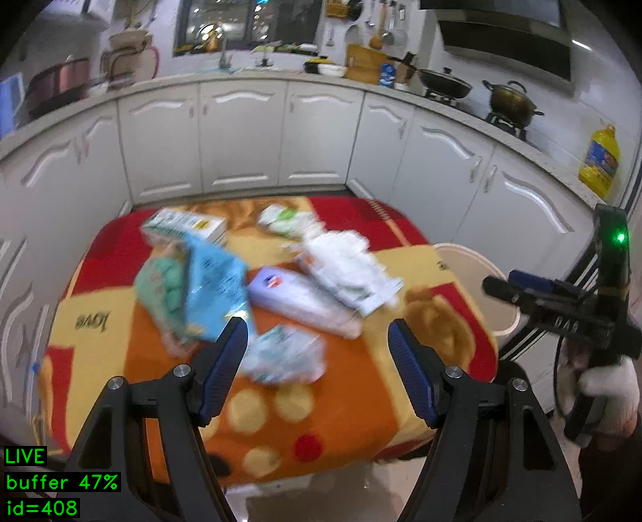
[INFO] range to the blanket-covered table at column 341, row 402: 7.7 inches
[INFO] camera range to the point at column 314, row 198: 17.8 inches
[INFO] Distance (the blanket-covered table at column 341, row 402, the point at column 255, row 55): 74.5 inches
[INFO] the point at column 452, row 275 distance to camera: 13.8 inches
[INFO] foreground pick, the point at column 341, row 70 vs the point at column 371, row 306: The point at column 371, row 306
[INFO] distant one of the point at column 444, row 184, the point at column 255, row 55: The point at column 255, row 55
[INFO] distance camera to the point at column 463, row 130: 27.9 inches
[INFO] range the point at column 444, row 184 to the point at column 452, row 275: 27.1 inches
